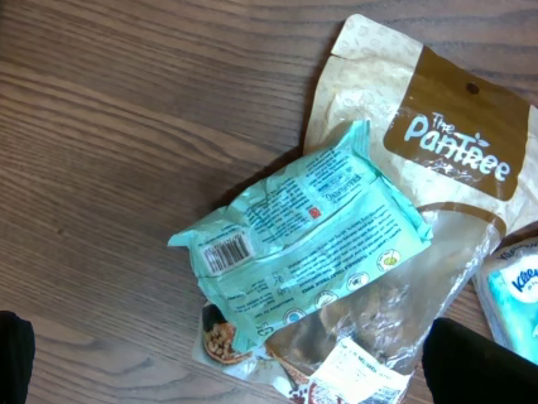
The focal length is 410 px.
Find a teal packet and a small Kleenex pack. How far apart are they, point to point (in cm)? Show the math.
Teal packet: at (321, 226), depth: about 21.4 cm
Small Kleenex pack: at (532, 279), depth: about 22.1 cm
Offset across the image: about 12.1 cm
Depth offset = 22.1 - 21.4 = 0.7 cm
Total distance = sqrt(offset across the image^2 + depth offset^2) = sqrt(12.1^2 + 0.7^2) = 12.1 cm
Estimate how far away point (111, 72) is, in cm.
25.9
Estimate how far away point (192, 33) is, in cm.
25.0
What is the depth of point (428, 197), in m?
0.216
